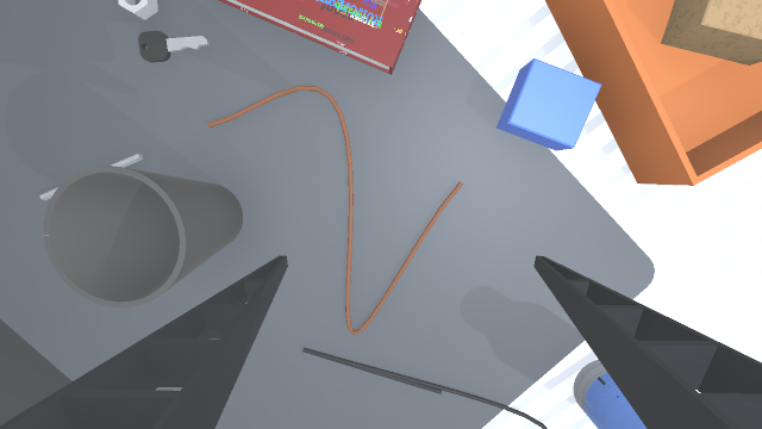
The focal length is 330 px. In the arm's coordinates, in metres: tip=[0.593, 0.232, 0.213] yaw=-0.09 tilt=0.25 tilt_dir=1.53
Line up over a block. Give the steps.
Block: pixel (548, 105)
Going straight down, the gripper lands at: (399, 219)
Error right in the image ≈ 0.091 m
Error up in the image ≈ 0.075 m
Image right, in the arm's axes = (cos(yaw), sin(yaw)) = (cos(-0.09), sin(-0.09)) = (0.996, -0.090)
Image up, in the arm's axes = (-sin(yaw), cos(yaw)) = (0.090, 0.996)
Move = error right × image right + error up × image up = 0.091 × (0.996, -0.090) + 0.075 × (0.090, 0.996) = (0.097, 0.067) m
Target = tip + move = (0.593, 0.232) + (0.097, 0.067) = (0.690, 0.299) m
Length of the move = √(0.097² + 0.067²) = 0.118 m
Already lined up (within 0.02 m)? 0.118 ≥ 0.02, so no
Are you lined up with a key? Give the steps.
Key: pixel (166, 45)
Going straight down, the gripper lands at: (399, 219)
Error right in the image ≈ -0.160 m
Error up in the image ≈ 0.119 m
Image right, in the arm's axes = (cos(yaw), sin(yaw)) = (cos(-0.09), sin(-0.09)) = (0.996, -0.090)
Image up, in the arm's axes = (-sin(yaw), cos(yaw)) = (0.090, 0.996)
Move = error right × image right + error up × image up = -0.160 × (0.996, -0.090) + 0.119 × (0.090, 0.996) = (-0.149, 0.133) m
Target = tip + move = (0.593, 0.232) + (-0.149, 0.133) = (0.444, 0.365) m
Length of the move = √((-0.149)² + 0.133²) = 0.200 m
Lined up (within 0.02 m)? 0.200 ≥ 0.02, so no
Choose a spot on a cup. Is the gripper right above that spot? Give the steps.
Cup: pixel (135, 231)
Going straight down, the gripper lands at: (399, 219)
Error right in the image ≈ -0.164 m
Error up in the image ≈ -0.003 m
Image right, in the arm's axes = (cos(yaw), sin(yaw)) = (cos(-0.09), sin(-0.09)) = (0.996, -0.090)
Image up, in the arm's axes = (-sin(yaw), cos(yaw)) = (0.090, 0.996)
Move = error right × image right + error up × image up = -0.164 × (0.996, -0.090) + (-0.003) × (0.090, 0.996) = (-0.164, 0.012) m
Target = tip + move = (0.593, 0.232) + (-0.164, 0.012) = (0.429, 0.244) m
Length of the move = √((-0.164)² + 0.012²) = 0.164 m
Lined up (within 0.02 m)? 0.164 ≥ 0.02, so no
